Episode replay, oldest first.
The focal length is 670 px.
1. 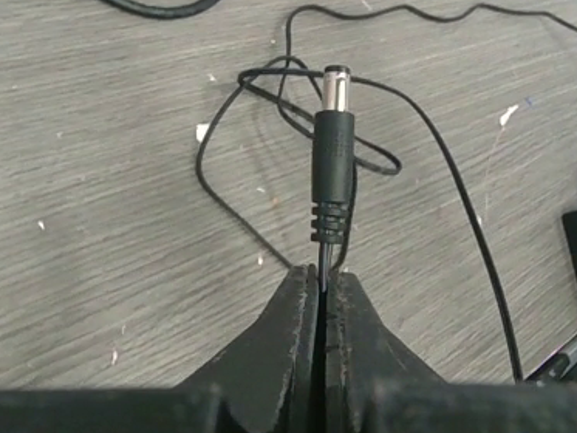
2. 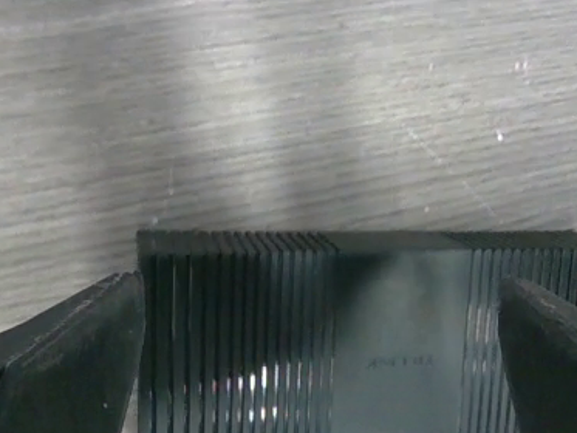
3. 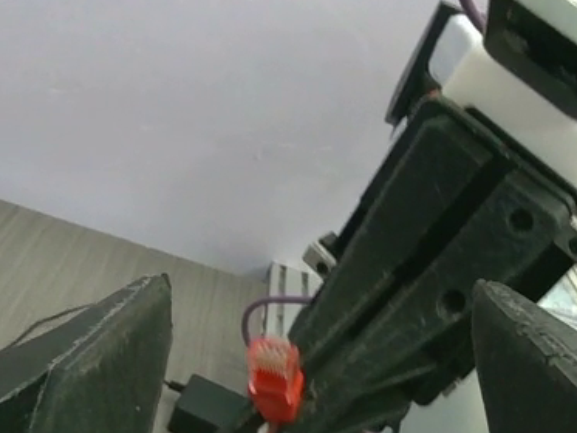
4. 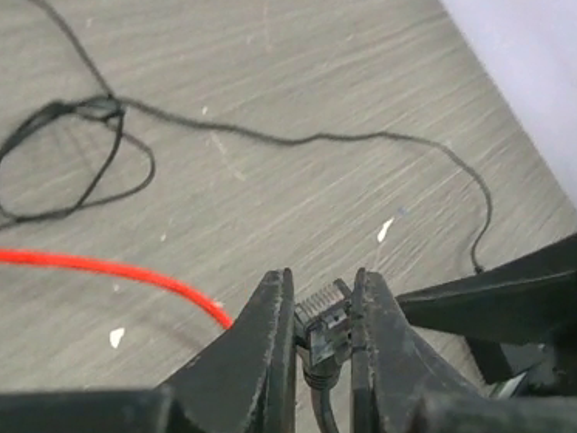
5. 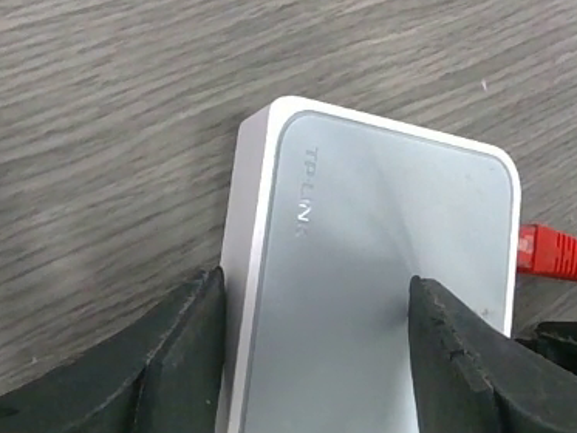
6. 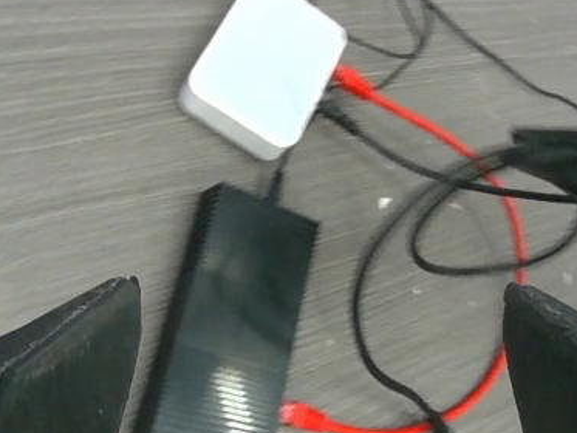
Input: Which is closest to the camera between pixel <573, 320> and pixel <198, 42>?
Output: pixel <573, 320>
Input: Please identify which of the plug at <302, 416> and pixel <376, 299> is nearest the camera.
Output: plug at <302, 416>
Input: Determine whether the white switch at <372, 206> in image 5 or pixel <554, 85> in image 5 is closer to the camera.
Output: white switch at <372, 206> in image 5
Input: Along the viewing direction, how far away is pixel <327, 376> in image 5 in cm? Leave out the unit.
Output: 14.3
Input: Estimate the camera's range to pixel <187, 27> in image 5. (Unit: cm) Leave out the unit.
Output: 15.9
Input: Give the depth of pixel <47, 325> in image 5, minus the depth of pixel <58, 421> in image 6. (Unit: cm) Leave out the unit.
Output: 3.6
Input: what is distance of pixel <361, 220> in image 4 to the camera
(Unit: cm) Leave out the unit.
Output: 50.6
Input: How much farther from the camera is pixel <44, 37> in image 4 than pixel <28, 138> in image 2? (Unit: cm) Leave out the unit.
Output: 23.2
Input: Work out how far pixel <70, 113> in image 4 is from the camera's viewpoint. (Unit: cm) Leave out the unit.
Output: 39.8
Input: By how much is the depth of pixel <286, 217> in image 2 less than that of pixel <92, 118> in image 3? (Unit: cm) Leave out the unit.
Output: 57.1
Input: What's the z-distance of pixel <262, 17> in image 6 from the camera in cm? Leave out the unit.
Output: 39.9
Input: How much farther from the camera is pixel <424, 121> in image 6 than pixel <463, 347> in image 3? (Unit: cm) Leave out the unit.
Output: 24.6
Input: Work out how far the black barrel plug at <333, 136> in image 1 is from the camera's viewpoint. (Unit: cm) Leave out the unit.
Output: 13.0
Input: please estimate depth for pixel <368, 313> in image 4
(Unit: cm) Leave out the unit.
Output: 11.5
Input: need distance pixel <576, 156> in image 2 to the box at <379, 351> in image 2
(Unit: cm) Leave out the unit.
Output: 9.5
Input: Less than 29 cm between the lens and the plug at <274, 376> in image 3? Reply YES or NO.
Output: YES.
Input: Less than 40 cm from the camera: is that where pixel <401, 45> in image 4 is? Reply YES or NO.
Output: NO.
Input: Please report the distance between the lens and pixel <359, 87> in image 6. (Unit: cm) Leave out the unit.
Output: 44.6
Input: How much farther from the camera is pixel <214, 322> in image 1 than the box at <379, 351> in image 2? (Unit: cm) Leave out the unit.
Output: 10.3
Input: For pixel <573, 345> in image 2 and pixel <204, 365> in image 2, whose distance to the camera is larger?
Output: pixel <204, 365> in image 2
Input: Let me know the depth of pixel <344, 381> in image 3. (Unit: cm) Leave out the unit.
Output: 20.2
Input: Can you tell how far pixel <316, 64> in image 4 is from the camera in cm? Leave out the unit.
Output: 54.9
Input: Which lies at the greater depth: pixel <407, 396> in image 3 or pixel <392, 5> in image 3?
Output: pixel <392, 5> in image 3
